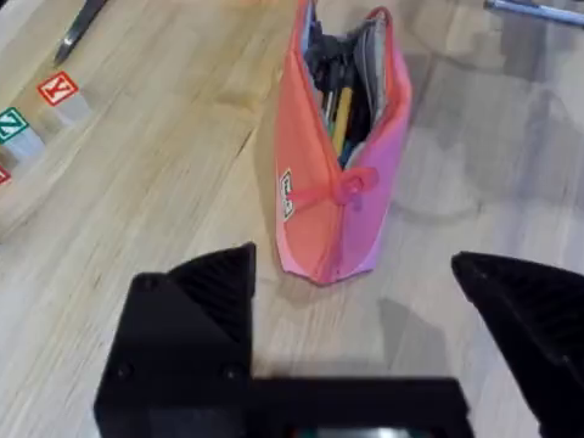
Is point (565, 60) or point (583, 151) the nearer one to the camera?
point (583, 151)

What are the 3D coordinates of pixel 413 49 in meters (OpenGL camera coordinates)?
(0.120, 0.169, -0.456)

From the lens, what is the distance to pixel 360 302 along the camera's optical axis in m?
0.35

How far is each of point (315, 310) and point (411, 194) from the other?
133mm

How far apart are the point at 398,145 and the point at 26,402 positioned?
33.5 cm

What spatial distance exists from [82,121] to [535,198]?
41.4 cm

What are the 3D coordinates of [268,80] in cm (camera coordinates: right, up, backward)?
(-2.4, 13.5, -43.4)

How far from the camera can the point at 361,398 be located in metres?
0.09

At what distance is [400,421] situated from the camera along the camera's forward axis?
3.41 inches

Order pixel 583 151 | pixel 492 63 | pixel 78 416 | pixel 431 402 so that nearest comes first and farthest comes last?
1. pixel 431 402
2. pixel 78 416
3. pixel 583 151
4. pixel 492 63

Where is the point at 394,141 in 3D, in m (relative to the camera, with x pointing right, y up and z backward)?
(0.074, 0.056, -0.330)

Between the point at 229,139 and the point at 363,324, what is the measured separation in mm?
200

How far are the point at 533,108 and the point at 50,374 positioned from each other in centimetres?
47.6

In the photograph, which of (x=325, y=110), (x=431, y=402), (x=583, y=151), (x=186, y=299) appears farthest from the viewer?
(x=583, y=151)

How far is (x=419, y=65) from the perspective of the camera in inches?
17.67

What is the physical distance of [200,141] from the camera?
404mm

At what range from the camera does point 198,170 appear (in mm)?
393

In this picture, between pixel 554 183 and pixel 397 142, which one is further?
pixel 554 183

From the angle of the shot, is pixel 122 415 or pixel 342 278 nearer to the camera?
pixel 122 415

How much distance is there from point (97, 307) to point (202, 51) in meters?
0.27

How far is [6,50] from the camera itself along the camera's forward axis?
1.437 ft

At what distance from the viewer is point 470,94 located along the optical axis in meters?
0.44

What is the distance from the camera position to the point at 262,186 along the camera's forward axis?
15.31 inches
